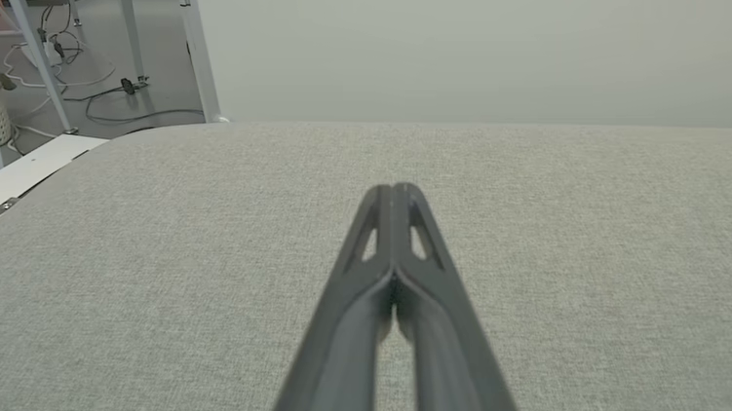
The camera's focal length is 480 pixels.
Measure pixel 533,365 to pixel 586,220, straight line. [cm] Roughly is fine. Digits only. 13
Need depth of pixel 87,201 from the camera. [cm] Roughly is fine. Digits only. 40
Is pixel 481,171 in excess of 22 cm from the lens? Yes.
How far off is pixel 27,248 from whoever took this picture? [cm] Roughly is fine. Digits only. 35
